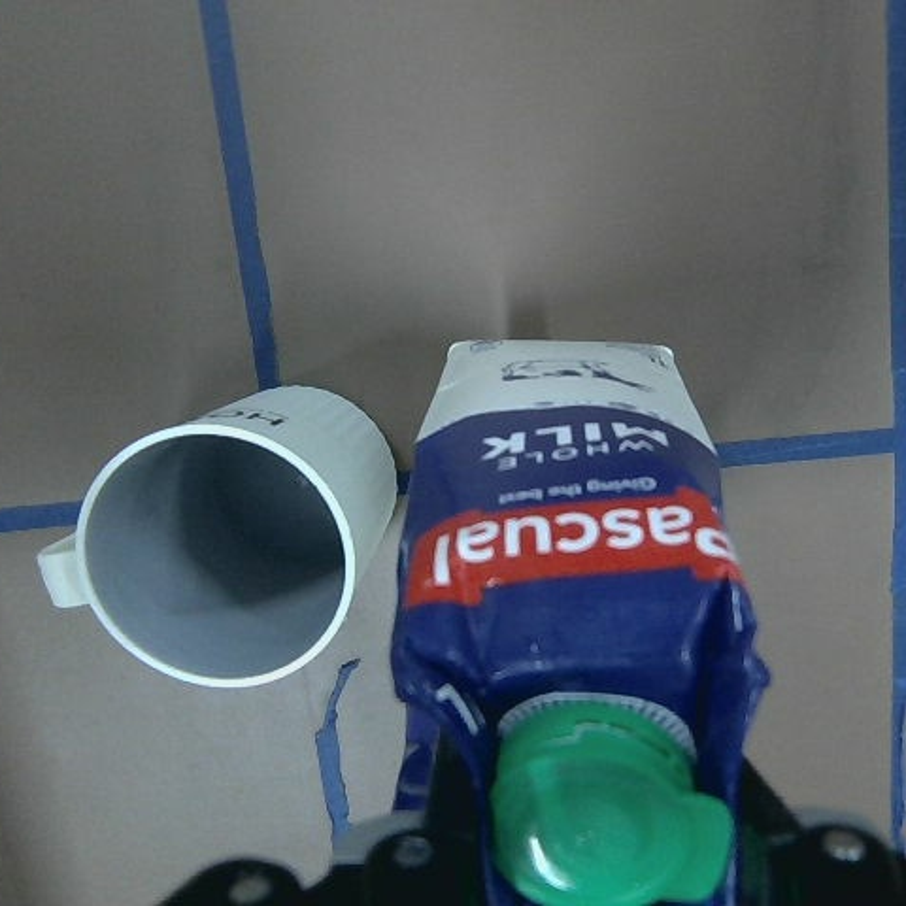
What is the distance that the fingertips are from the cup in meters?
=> 0.22 meters
